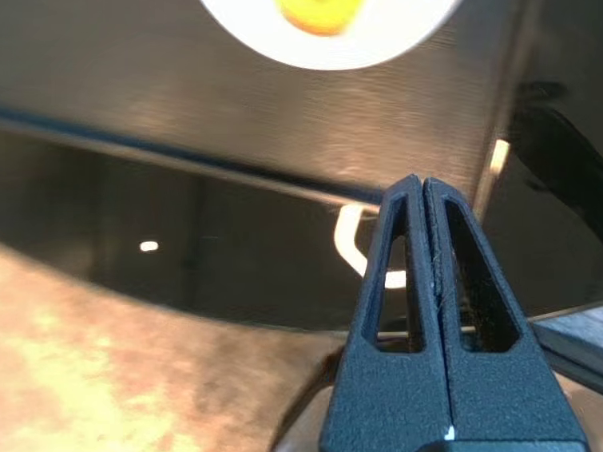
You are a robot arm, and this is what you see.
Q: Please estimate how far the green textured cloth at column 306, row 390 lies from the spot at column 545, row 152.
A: No green textured cloth in view, so I can't say.
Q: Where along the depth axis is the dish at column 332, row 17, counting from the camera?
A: Roughly 22.3 centimetres.
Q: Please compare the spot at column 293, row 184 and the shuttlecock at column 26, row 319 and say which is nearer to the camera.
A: I can't tell, because I don't see any shuttlecock.
